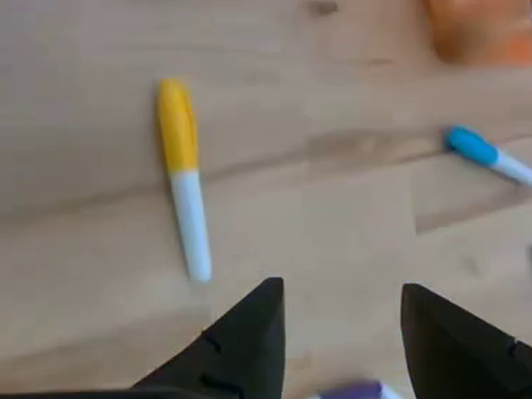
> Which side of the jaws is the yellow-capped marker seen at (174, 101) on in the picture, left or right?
left
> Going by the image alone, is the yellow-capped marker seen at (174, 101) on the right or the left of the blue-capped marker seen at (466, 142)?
left
